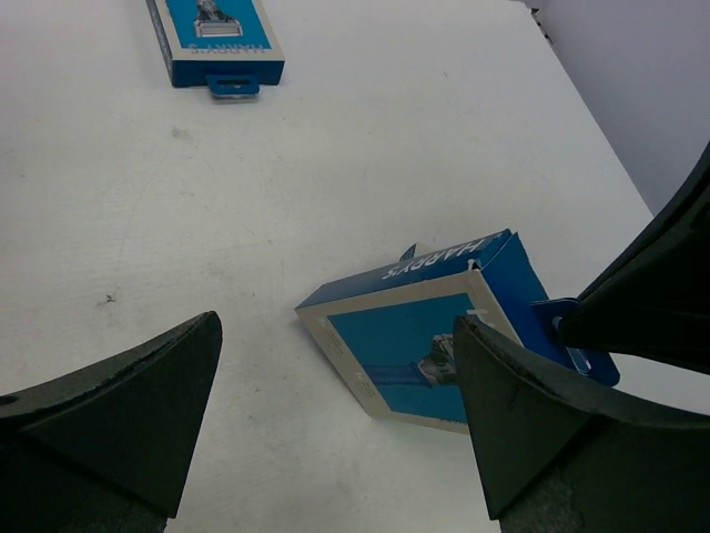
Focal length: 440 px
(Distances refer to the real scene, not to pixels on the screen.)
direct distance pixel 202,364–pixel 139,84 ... 38.5 cm
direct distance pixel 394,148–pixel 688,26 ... 47.4 cm
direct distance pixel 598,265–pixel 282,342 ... 41.0 cm
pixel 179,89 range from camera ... 42.9 cm
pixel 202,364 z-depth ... 13.1 cm
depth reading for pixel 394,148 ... 49.9 cm
